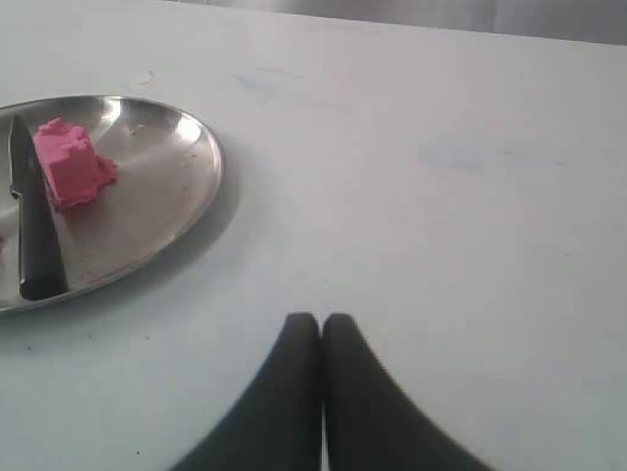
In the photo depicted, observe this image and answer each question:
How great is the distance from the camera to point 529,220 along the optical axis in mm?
412

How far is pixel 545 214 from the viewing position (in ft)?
1.371

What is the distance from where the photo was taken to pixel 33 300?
1.124 ft

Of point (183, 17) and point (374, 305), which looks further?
point (183, 17)

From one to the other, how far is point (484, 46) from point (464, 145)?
23.6 cm

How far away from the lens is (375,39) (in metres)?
0.685

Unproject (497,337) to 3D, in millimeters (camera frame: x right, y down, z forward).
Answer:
(101, 55, 330)

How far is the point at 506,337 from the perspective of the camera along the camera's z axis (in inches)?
12.98

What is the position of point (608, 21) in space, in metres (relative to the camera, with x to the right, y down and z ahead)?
(0.345, -0.251, 0.685)

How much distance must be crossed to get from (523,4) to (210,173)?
0.484 meters

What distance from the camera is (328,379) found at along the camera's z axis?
0.084m

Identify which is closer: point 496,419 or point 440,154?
point 496,419

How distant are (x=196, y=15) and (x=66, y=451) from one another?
60.7 centimetres

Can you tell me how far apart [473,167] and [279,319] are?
1.296 feet

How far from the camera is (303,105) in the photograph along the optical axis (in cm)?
55.2

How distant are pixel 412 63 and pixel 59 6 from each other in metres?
0.479

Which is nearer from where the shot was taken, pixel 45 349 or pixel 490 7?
pixel 45 349

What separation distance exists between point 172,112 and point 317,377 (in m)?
0.449

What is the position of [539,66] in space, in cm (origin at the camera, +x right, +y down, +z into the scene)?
(23.9, -17.8, 61.9)

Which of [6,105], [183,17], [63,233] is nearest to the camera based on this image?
[63,233]

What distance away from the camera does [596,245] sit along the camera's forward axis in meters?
0.391

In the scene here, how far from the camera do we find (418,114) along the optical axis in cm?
53.6

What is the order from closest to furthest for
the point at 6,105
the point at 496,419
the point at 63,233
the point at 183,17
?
1. the point at 496,419
2. the point at 63,233
3. the point at 6,105
4. the point at 183,17
